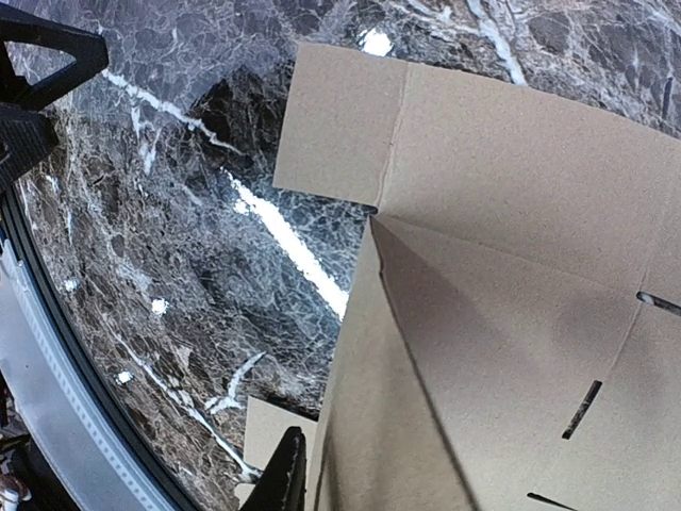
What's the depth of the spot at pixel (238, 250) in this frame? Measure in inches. 6.7 inches
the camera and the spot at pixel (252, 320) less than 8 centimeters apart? No
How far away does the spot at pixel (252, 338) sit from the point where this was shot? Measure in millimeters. 177 millimeters
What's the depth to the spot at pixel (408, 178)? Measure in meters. 0.130 meters
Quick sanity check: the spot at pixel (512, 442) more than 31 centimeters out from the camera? No
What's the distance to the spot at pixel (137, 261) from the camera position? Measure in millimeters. 207 millimeters
